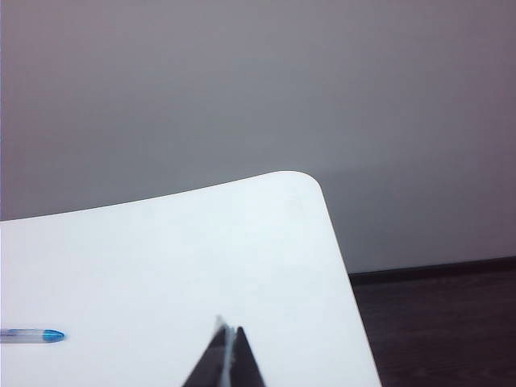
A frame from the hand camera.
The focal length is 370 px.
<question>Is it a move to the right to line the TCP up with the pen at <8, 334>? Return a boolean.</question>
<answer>false</answer>
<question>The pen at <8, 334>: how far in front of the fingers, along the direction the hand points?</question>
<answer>For the fingertips to be even with the pen at <8, 334>, the arm must advance 154 millimeters.</answer>
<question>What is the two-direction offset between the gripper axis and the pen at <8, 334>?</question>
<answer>Aligning the claw with the pen at <8, 334> in the gripper's own frame takes 231 millimeters left and 210 millimeters down.</answer>
